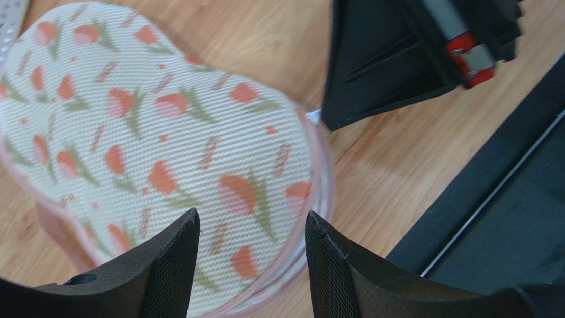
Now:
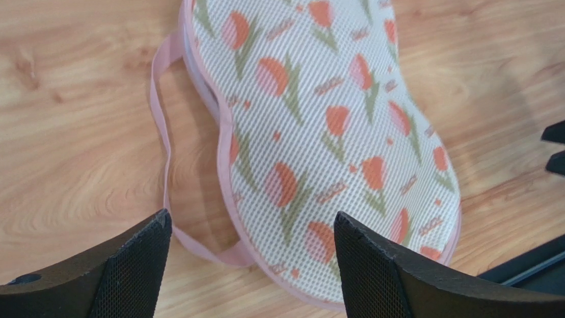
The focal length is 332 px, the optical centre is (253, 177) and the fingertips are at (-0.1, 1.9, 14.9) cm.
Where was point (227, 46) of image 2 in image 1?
[41, 163]
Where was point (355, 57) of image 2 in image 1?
[110, 94]
